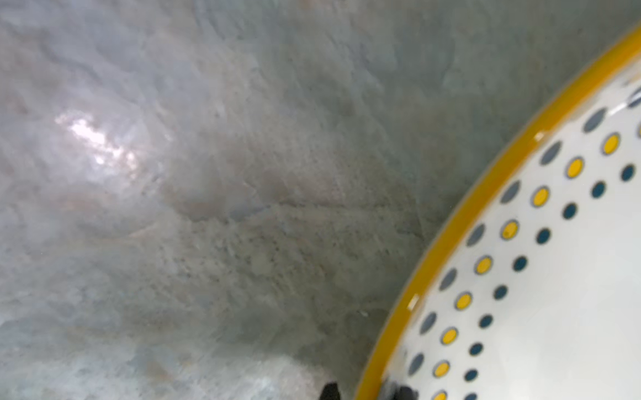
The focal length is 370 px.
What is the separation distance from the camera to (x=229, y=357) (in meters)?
0.10

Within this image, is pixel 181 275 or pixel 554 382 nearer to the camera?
pixel 181 275

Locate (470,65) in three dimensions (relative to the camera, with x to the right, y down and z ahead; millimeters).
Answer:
(35, -29, 81)

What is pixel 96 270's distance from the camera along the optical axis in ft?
0.29

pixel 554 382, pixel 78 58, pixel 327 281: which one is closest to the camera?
pixel 78 58

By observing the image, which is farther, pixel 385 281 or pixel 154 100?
pixel 385 281

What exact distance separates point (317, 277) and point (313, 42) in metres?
0.05

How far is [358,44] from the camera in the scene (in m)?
0.08

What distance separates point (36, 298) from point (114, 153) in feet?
0.12

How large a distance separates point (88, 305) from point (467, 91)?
9.8 centimetres

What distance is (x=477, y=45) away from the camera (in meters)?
0.08

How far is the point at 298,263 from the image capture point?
0.308ft

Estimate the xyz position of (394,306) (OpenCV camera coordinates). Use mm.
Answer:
(21, 27, 101)

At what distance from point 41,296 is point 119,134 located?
0.04 meters

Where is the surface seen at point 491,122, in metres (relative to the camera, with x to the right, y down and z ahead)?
(0.042, -0.018, 0.087)

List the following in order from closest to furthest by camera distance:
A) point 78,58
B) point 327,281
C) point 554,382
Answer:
point 78,58 < point 327,281 < point 554,382

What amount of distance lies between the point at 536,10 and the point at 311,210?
0.221 ft

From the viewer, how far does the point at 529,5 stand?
78 mm

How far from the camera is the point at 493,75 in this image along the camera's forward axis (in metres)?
0.08

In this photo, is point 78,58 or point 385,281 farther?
point 385,281

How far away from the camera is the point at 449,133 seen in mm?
87

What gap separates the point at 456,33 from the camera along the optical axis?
7.9 cm

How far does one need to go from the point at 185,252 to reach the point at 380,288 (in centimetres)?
4.9
